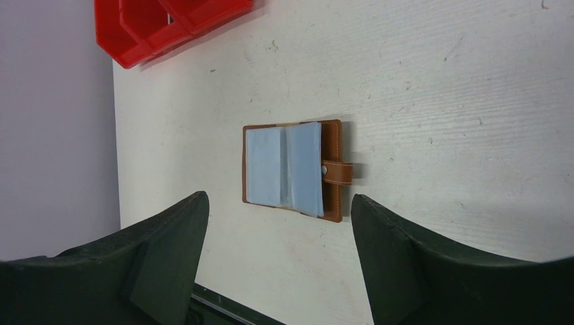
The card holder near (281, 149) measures 98 millimeters across.
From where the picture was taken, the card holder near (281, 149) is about 348 millimeters away.
